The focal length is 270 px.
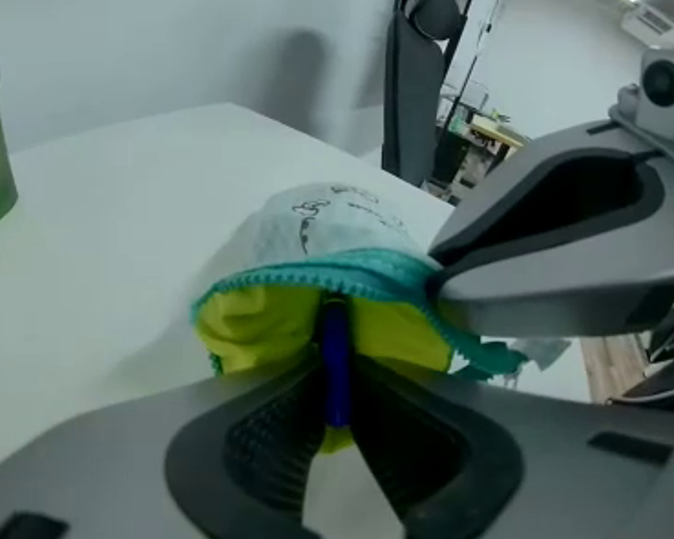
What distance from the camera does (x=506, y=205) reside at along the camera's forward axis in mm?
86

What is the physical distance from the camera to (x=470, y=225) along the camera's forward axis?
8.7 centimetres

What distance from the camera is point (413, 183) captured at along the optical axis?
66.4 cm

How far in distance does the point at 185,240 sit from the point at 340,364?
148mm

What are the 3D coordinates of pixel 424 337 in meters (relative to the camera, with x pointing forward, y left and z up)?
(0.108, -0.035, -0.028)

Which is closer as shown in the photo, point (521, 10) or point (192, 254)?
point (192, 254)

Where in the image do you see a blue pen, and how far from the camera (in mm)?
(335, 340), 118 mm

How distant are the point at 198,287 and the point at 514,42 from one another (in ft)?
13.819

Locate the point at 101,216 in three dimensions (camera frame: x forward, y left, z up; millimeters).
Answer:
(177, 188, 35)

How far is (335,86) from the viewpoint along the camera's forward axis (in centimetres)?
83.1

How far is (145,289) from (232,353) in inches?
3.37

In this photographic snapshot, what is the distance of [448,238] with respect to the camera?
0.291ft

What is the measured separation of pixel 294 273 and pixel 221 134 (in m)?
0.327

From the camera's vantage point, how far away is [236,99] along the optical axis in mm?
527

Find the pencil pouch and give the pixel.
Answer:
(322, 231)

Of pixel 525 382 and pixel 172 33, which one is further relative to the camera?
pixel 172 33

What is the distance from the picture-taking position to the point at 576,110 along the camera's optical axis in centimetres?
242.0

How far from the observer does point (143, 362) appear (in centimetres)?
12.5
